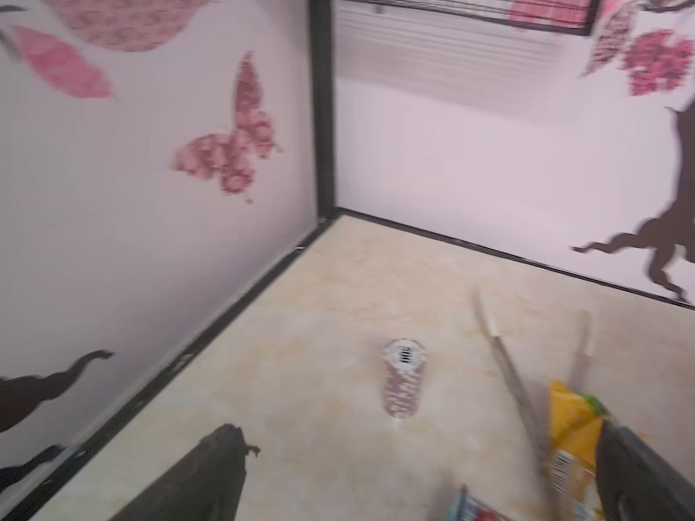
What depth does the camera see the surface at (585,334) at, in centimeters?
Roughly 44.2 cm from the viewpoint.
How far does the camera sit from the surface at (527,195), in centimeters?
55.8 cm.
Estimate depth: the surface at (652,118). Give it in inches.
Looks like 16.9 in.
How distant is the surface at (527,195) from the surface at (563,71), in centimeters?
They're about 18.2 cm apart.
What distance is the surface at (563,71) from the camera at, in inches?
I'd say 17.9 in.
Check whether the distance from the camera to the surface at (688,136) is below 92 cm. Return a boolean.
True
